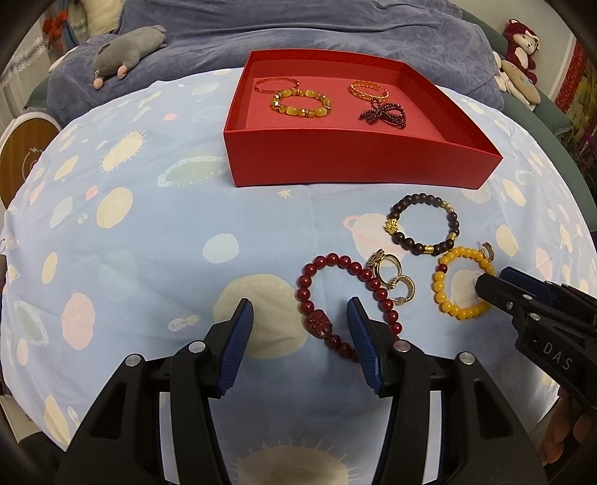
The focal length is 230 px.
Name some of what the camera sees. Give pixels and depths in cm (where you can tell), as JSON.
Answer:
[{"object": "red bracelet", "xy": [328, 295]}, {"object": "rings", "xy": [388, 278]}, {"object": "red box", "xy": [358, 164], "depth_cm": 15.3}, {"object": "blue spotted cloth", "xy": [157, 231], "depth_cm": 14.4}]

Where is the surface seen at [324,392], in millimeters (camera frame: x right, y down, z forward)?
(13, 79, 102)

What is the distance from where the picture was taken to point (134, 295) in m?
0.120

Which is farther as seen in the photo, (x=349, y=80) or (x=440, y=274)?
(x=349, y=80)

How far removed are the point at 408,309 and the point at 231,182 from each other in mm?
153

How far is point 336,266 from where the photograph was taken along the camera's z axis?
0.137 metres

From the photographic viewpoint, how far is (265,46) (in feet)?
1.881

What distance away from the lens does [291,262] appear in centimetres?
13.8

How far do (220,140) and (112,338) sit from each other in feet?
0.619

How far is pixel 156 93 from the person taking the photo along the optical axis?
0.875ft

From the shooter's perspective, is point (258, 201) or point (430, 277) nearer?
point (430, 277)

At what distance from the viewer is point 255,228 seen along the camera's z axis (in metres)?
0.148

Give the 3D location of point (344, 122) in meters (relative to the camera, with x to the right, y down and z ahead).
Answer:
(0.048, -0.126, 0.217)

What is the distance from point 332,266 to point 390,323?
0.049 m

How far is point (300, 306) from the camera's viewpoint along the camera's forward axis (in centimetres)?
12.3

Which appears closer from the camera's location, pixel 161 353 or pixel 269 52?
pixel 161 353

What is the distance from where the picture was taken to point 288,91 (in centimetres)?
23.8

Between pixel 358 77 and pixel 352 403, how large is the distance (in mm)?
395
